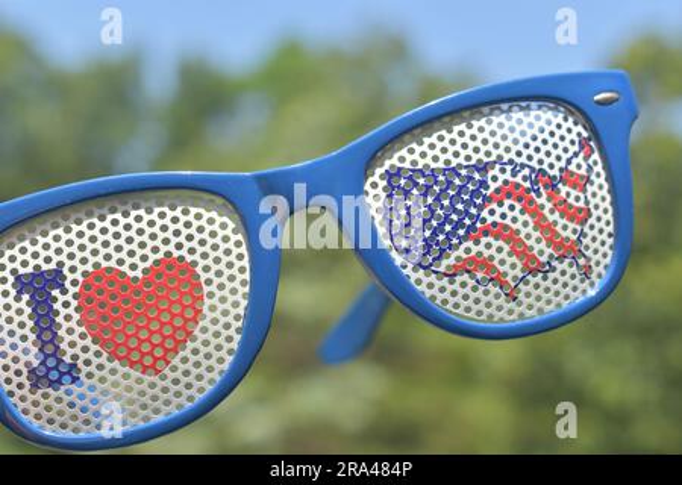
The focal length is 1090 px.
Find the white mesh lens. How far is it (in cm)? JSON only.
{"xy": [496, 211], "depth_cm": 22.7}
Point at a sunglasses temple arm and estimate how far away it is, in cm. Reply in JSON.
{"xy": [355, 326], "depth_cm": 28.4}
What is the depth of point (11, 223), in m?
0.21
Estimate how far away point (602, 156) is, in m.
0.23
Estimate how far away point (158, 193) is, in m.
0.21
